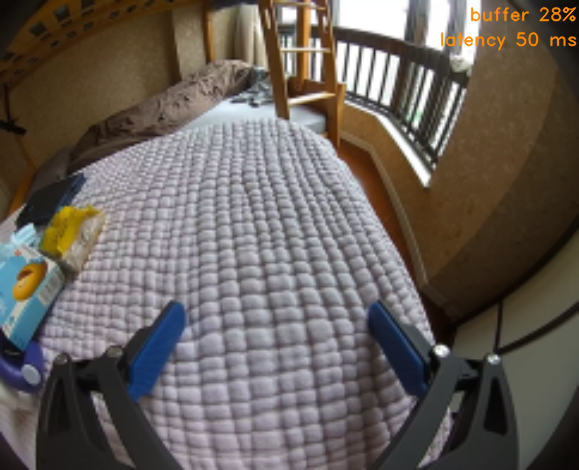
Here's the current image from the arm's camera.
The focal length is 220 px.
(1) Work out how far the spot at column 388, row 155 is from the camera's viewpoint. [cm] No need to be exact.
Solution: ~126 cm
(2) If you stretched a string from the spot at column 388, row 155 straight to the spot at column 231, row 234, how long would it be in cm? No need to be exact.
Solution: ~148 cm
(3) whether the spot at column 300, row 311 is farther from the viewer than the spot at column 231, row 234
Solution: No
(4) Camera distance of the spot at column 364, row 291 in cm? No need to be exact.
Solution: ~11 cm
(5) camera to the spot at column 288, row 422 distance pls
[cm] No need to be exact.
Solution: ~7 cm
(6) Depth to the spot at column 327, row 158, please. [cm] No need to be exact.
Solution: ~18 cm
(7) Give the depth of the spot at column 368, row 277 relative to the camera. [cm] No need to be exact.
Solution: ~11 cm
